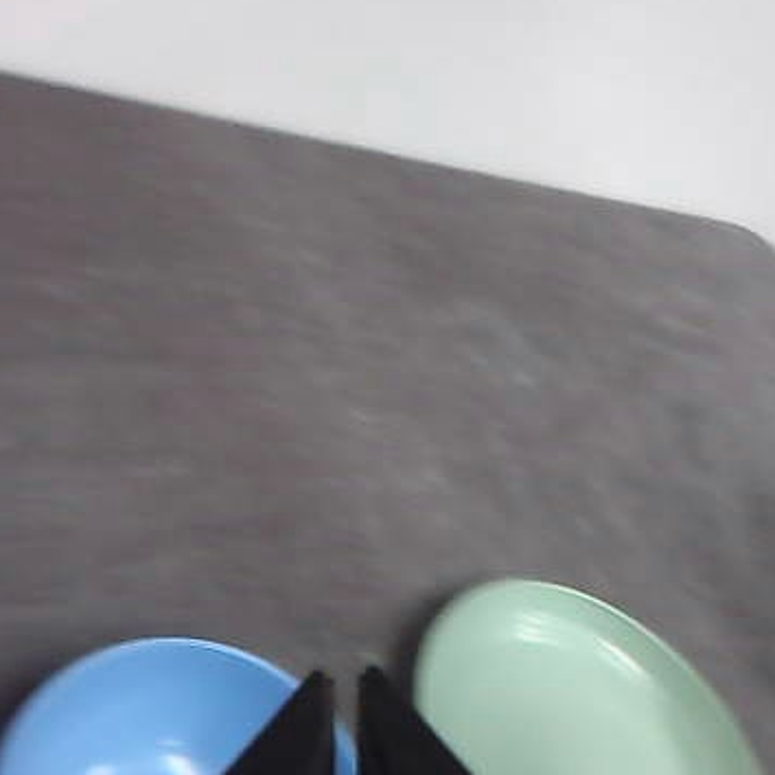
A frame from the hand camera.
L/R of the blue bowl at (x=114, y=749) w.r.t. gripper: Left
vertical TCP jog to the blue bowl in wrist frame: Down by 16.5 centimeters
